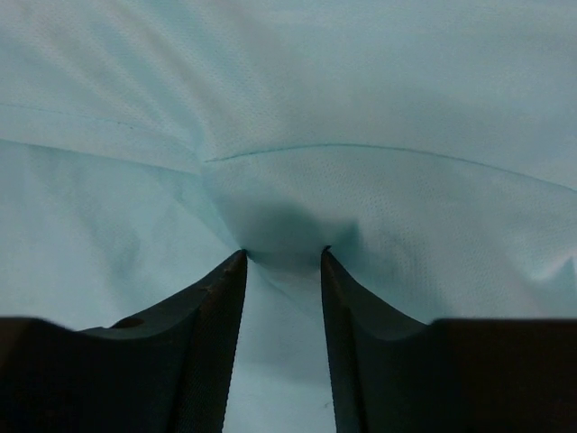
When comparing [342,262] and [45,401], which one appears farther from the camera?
[342,262]

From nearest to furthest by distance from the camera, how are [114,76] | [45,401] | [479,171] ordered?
1. [45,401]
2. [114,76]
3. [479,171]

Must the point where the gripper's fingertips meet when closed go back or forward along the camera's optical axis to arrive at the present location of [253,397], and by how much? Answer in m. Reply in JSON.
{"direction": "forward", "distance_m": 0.025}

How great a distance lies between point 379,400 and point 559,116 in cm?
16.0

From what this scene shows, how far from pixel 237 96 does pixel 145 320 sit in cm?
9.8

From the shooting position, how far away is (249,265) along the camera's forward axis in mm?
165

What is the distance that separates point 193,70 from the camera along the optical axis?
142 millimetres

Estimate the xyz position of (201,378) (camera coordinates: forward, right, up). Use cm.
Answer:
(8.1, -2.2, -3.8)

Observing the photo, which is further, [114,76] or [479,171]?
[479,171]

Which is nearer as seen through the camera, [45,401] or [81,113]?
[45,401]

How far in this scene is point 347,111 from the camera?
0.154 meters

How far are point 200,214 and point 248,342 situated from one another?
66 mm

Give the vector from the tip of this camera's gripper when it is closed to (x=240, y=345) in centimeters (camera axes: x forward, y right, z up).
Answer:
(2.0, -2.1, -4.4)

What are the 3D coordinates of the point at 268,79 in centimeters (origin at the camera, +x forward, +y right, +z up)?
(14.6, -1.2, 5.5)

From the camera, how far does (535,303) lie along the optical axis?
168 mm

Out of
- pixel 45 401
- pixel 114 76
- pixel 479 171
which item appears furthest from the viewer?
pixel 479 171

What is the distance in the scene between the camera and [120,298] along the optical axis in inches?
6.36

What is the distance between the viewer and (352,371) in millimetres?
64

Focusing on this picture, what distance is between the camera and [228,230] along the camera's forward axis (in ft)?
0.517

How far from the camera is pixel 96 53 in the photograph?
0.460ft

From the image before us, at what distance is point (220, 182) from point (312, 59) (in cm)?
6.6

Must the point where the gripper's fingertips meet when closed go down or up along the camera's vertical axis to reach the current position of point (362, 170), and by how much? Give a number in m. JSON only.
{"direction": "up", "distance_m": 0.038}

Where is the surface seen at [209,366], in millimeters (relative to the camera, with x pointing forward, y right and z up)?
(88, -22, -38)

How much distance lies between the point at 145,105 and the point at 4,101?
0.193 feet

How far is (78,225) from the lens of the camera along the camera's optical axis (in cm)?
15.5

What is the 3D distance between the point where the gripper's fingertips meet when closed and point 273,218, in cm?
1.8

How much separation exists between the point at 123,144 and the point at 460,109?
146 millimetres
